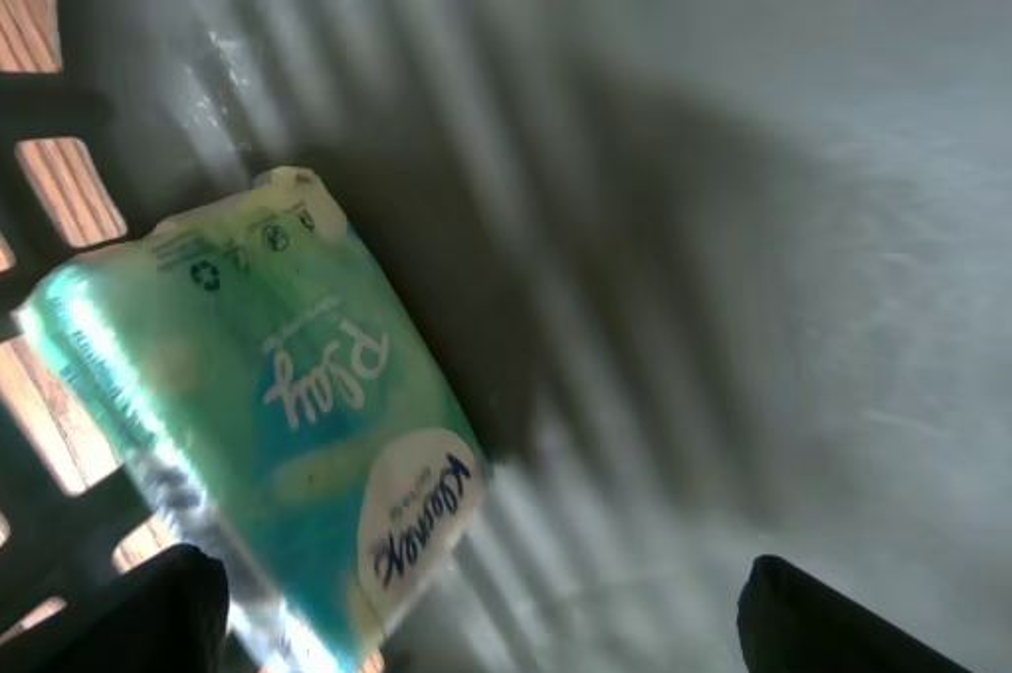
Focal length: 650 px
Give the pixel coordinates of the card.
I don't see any card in this image.
Locate the green tissue pack with one point.
[268, 436]
